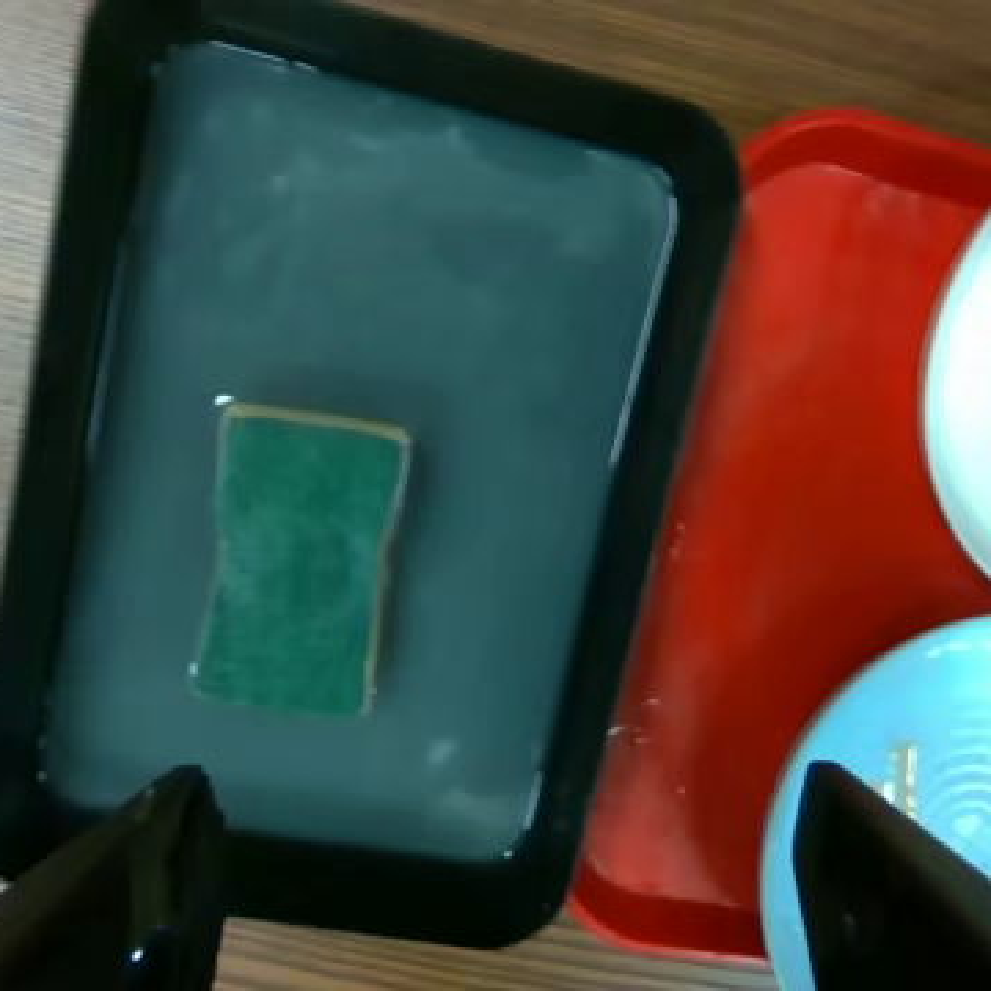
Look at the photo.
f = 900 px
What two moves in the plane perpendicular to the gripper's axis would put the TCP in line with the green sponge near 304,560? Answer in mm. It's 62 millimeters to the left and 64 millimeters down in the gripper's frame.
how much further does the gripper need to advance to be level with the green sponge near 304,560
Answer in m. 0.165 meters from the fingertips.
